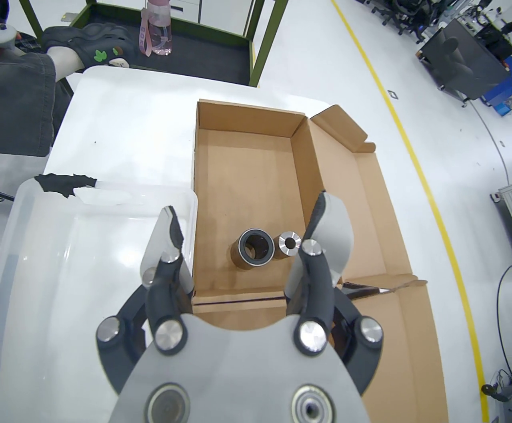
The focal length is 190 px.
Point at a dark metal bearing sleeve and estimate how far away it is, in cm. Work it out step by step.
Location: (255, 240)
Edges: (247, 230), (256, 266)
Size in pixels = √((256 - 247)² + (266 - 230)²) = 37 px
Actual size ≈ 5.0 cm
Depth = focal length · actual size / size in pixels = 190 · 5.0 / 37 = 25.7 cm
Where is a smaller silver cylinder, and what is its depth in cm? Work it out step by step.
Location: (287, 244)
Edges: (286, 231), (288, 256)
Size in pixels = √((288 - 286)² + (256 - 231)²) = 25 px
Actual size ≈ 3.8 cm
Depth = focal length · actual size / size in pixels = 190 · 3.8 / 25 = 28.9 cm
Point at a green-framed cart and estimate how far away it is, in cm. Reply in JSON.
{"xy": [203, 52], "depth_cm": 73.8}
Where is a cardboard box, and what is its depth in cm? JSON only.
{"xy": [264, 165], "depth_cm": 39.0}
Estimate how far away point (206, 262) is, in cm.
30.4
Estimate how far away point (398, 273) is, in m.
0.401
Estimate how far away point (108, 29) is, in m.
0.467
